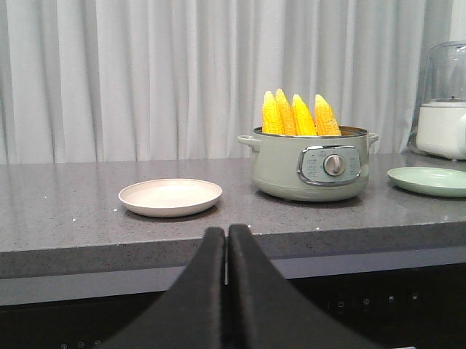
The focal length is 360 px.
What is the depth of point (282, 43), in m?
1.14
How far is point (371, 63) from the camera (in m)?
1.22
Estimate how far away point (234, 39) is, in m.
1.11
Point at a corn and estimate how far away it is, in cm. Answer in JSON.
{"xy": [299, 114], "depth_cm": 84.6}
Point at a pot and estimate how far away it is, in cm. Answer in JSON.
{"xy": [310, 166], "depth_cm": 66.1}
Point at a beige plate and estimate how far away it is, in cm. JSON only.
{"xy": [170, 198], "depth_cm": 72.5}
